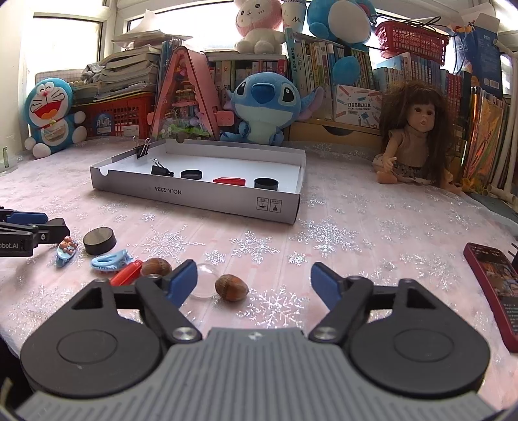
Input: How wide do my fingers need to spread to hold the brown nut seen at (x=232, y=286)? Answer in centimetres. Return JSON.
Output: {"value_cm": 2.3}
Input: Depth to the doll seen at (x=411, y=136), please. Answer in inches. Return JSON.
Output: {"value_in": 16.5}
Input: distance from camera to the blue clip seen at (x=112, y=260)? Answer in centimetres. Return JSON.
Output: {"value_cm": 16.6}
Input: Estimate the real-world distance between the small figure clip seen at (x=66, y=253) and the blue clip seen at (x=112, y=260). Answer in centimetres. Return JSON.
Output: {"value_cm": 5.7}
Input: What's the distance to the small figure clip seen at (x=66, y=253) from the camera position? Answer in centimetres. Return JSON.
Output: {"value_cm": 16.7}
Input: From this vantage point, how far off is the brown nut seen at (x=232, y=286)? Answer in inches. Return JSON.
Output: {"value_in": 6.2}
